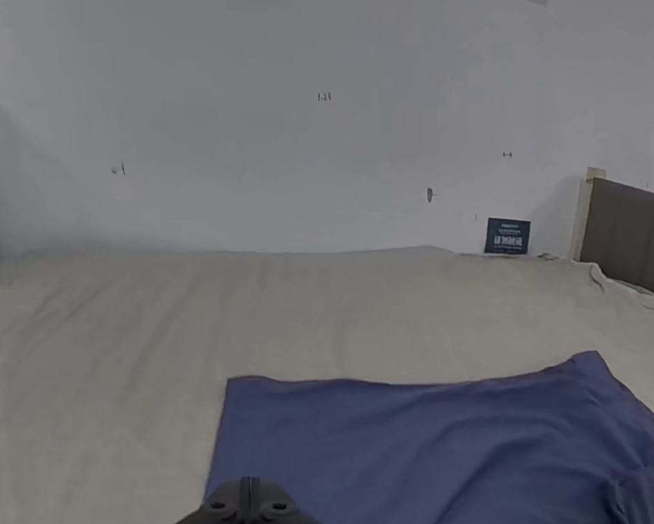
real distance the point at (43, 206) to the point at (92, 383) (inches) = 38
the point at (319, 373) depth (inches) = 21
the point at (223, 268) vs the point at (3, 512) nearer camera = point at (3, 512)
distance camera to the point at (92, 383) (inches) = 18
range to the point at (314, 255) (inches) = 44
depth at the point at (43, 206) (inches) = 43
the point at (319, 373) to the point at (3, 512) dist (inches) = 17
